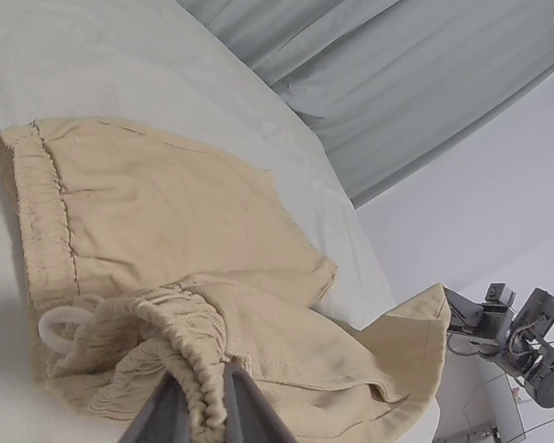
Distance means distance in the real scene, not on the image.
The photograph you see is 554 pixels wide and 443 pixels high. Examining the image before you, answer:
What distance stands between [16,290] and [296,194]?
0.602 meters

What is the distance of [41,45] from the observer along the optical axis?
0.730 ft

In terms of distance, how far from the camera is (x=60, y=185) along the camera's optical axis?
15.8 cm

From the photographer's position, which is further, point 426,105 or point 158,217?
point 426,105

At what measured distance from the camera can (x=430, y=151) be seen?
2064 millimetres

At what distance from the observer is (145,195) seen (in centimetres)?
21.9

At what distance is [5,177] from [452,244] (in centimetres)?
248.3

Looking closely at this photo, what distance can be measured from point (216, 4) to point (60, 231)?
1.161 meters

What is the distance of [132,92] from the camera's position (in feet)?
1.080

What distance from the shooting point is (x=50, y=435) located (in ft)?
0.360

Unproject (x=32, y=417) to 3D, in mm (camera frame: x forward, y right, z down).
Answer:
(107, -117, 105)

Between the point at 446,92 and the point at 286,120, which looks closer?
the point at 286,120

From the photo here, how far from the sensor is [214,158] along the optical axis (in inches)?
15.42

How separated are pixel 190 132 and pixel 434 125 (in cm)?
190.1

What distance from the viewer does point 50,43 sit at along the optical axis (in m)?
0.237

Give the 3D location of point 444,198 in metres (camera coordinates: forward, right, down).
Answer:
(2.125, 1.198, -0.150)

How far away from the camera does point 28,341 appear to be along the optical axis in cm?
12.4

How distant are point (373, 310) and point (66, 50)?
79.7cm

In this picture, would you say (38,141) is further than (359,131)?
No

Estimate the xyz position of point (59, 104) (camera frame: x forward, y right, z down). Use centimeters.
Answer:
(21.7, -19.1, -10.7)

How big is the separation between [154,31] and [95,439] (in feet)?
2.140

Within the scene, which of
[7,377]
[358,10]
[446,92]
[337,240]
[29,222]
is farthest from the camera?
[446,92]

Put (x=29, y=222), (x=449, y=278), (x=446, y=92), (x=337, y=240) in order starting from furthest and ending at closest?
1. (x=449, y=278)
2. (x=446, y=92)
3. (x=337, y=240)
4. (x=29, y=222)
